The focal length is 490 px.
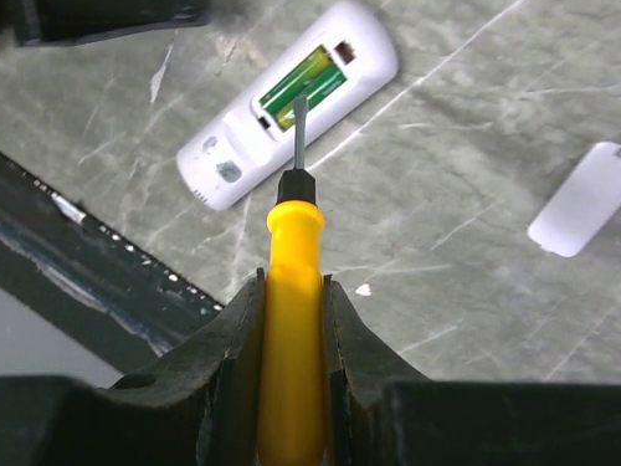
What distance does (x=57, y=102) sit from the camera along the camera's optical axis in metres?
0.326

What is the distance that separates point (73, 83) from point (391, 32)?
0.208 m

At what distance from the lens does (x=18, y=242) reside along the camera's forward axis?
15.15 inches

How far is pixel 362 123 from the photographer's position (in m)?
0.263

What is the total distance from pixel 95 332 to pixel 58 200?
0.110 meters

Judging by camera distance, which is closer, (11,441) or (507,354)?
(11,441)

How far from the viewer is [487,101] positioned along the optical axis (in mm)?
238

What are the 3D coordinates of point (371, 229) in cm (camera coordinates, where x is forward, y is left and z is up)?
(28.4, -3.6, 0.2)

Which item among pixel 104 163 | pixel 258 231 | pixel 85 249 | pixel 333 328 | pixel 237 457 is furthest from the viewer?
pixel 85 249

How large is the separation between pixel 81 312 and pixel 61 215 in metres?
0.082

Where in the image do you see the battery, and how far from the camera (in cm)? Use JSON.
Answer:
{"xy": [309, 75], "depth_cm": 24.2}

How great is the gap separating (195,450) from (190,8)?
224 millimetres

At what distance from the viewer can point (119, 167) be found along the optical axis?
0.328 metres

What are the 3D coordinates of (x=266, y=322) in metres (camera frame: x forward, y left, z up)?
(0.119, 0.011, -0.022)

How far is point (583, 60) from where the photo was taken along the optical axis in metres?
0.219

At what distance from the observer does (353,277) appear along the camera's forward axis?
301 millimetres

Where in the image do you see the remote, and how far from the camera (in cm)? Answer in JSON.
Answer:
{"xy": [222, 155], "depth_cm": 27.3}

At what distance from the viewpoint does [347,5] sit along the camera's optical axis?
0.233m

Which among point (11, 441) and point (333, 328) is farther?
point (333, 328)
